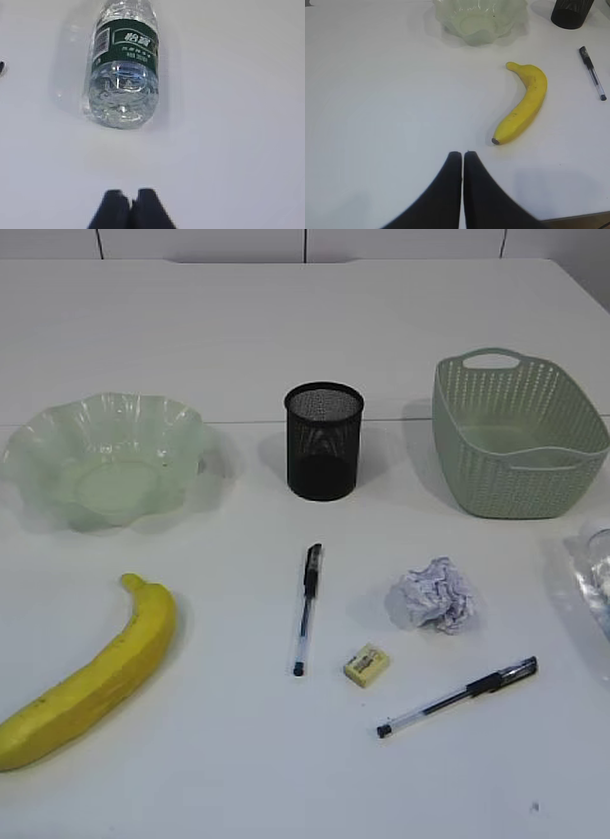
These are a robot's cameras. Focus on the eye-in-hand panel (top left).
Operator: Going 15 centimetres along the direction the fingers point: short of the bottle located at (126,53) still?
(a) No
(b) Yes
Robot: b
